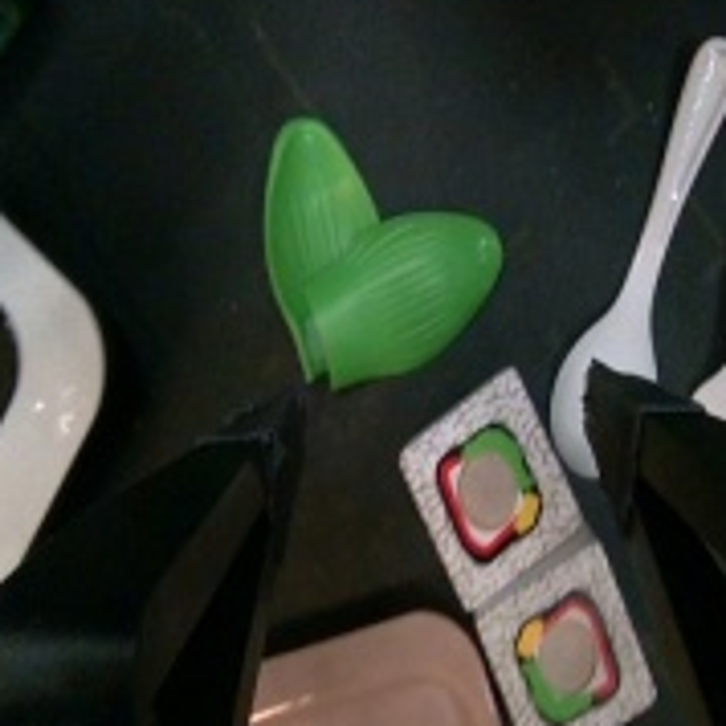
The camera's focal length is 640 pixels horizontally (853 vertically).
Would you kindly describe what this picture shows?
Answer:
Two green leaf-shaped pieces lie on a dark surface near a white spoon, two toy sushi-like pieces, a pink tray-like object and part of a white object, with black gripper jaws in the foreground.
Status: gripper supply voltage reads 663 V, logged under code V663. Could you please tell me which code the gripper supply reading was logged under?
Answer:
It was logged under code V663.
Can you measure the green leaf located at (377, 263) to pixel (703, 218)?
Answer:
10.2 centimeters
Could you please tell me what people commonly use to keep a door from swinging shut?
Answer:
A doorstop
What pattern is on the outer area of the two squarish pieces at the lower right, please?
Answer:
They have a speckled grey and white pattern.
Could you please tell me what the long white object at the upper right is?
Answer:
It is a white spoon.
